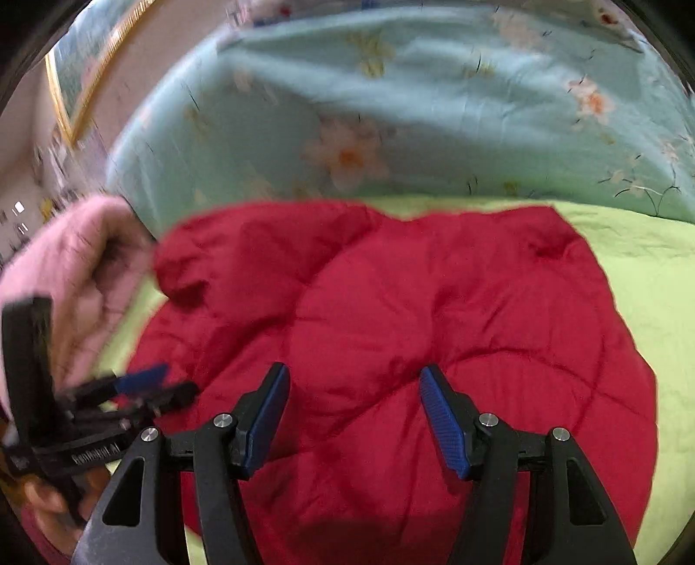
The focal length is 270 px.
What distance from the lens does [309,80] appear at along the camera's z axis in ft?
0.76

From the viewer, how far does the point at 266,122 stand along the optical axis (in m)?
0.28

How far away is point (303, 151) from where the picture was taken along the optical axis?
0.30 meters

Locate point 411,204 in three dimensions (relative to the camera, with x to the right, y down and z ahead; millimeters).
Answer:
(74, -113, 312)

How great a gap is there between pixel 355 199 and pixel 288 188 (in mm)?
99

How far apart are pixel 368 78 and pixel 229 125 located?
201mm

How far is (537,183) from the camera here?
0.780 feet

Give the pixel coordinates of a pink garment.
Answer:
[74, 270]

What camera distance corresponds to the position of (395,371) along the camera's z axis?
11.6 centimetres

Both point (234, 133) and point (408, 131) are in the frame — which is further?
point (234, 133)

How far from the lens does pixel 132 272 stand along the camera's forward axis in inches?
20.92

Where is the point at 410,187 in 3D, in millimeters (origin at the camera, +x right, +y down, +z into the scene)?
(73, -134, 303)

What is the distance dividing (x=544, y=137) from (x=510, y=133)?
0.04m

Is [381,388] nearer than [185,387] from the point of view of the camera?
Yes

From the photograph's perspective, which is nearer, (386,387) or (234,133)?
(386,387)

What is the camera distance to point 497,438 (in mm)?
61

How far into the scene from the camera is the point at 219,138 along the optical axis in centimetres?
30.5

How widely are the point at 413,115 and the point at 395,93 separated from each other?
0.105ft
